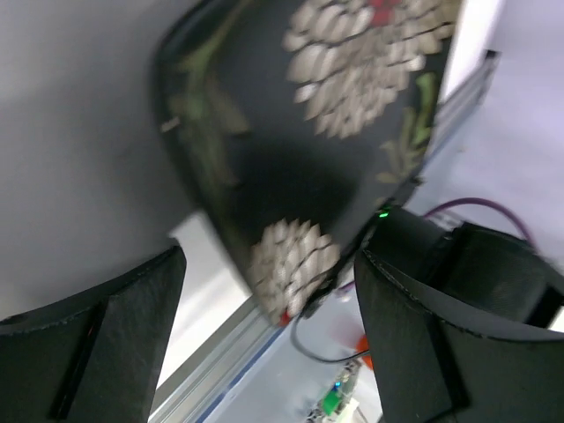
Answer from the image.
Operator: Which of the two, pixel (383,47) or pixel (337,289), is further from the camera?
[A] pixel (337,289)
[B] pixel (383,47)
Robot: [A]
Operator: Under 0.7 meters from the camera, pixel (486,101)?
[A] No
[B] Yes
Robot: [B]
Operator: Give the depth of pixel (113,68) relative to the camera.
[A] 0.09 meters
[B] 0.05 meters
Robot: [A]
Operator: What's the distance to pixel (90,395) from the camera position?
[A] 0.11 meters
[B] 0.16 meters
[C] 0.22 meters
[D] 0.08 meters
Robot: [D]
Operator: From the camera, how far is pixel (124,157)?
[A] 0.11 meters
[B] 0.03 meters
[C] 0.06 meters
[D] 0.20 meters
Robot: [A]
Operator: What is the Euclidean distance between pixel (486,101) and pixel (113,68)?
[A] 0.12 meters
[B] 0.20 meters
[C] 0.32 meters
[D] 0.51 meters
Robot: [D]
Operator: Depth to pixel (276,180), please.
[A] 0.16 meters
[B] 0.04 meters
[C] 0.09 meters
Robot: [A]
